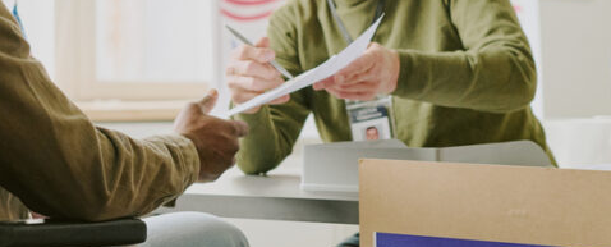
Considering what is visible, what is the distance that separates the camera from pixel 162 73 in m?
4.05

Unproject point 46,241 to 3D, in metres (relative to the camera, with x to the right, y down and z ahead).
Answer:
(-0.25, 0.12, 1.12)

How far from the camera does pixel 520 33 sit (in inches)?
77.2

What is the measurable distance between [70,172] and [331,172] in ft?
1.87

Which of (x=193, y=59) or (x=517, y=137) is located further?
(x=193, y=59)

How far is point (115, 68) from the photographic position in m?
3.88

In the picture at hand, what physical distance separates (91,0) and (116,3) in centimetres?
27

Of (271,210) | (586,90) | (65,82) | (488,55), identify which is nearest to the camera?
(271,210)

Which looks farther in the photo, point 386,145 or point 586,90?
point 586,90

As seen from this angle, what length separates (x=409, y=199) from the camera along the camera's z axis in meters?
1.47

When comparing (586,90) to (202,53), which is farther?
(586,90)

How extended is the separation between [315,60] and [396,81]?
458 mm

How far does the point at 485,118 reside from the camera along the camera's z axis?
2056mm

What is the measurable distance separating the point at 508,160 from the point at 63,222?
80cm

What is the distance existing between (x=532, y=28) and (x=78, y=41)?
1485 millimetres

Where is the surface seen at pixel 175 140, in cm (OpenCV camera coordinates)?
(-15, 2, 135)

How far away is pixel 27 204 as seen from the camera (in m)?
1.20

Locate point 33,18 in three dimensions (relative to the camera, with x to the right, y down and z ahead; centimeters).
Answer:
(-85, -33, 356)

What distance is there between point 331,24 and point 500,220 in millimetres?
819

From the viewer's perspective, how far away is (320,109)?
6.92 ft

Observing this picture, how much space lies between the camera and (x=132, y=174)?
1.23 m

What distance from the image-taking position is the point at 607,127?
4253 mm

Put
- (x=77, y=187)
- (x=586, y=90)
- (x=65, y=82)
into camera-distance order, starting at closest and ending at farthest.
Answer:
(x=77, y=187)
(x=65, y=82)
(x=586, y=90)
